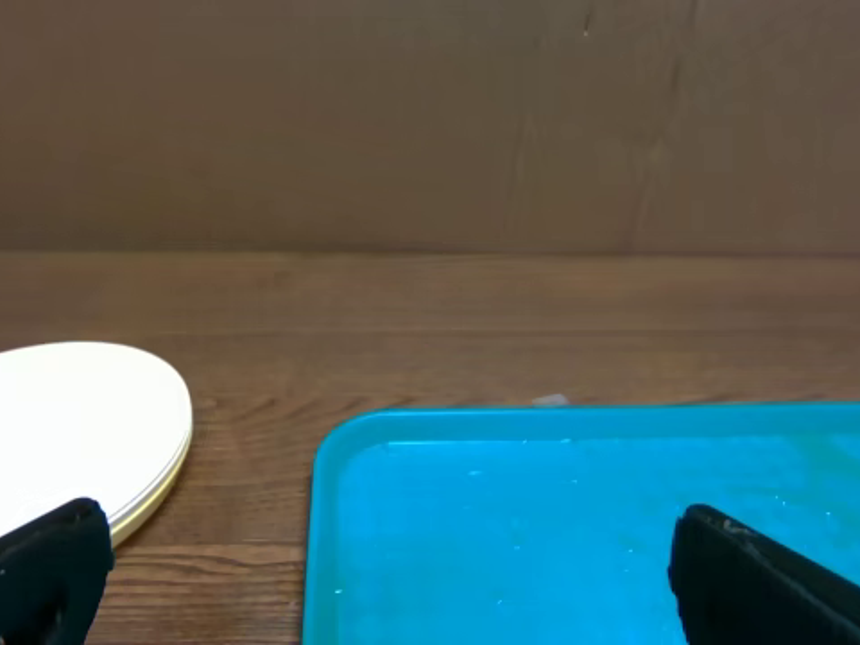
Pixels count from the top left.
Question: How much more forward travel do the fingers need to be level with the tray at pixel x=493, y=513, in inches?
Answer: ~6.5in.

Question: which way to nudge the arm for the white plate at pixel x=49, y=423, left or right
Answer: Left.

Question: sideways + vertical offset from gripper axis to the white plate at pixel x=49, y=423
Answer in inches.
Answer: 8.2in to the left, 5.3in down.

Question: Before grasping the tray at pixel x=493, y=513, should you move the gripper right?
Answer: Yes.

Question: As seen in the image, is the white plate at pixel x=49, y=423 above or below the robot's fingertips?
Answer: Above.

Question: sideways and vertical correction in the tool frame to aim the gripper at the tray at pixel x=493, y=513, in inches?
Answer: 2.2in to the right, 6.1in down.

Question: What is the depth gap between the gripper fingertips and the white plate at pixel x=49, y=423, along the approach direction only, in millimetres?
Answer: ~216mm.

